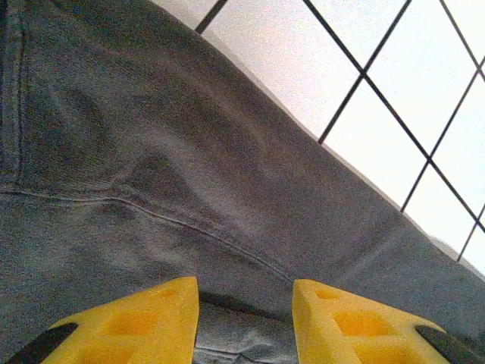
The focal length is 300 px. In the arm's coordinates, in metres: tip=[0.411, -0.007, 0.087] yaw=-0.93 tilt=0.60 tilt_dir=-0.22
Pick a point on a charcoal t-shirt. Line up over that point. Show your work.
Charcoal t-shirt: pixel (190, 167)
Where the gripper would land: (180, 238)
Gap right in the image ≈ 0.005 m
Gap up in the image ≈ 0.037 m
Image right, in the arm's axes = (cos(yaw), sin(yaw)) = (cos(-0.93), sin(-0.93)) = (0.598, -0.802)
Image up, in the arm's axes = (-sin(yaw), cos(yaw)) = (0.802, 0.598)
Move = gap right · image right + gap up · image up = 0.005 · (0.598, -0.802) + 0.037 · (0.802, 0.598) = (0.033, 0.018) m
New position = tip + move = (0.411, -0.007) + (0.033, 0.018) = (0.444, 0.011) m
Length of the move = √(0.033² + 0.018²) = 0.038 m
Lined up to begin with (within 0.02 m)? 0.038 ≥ 0.02, so no
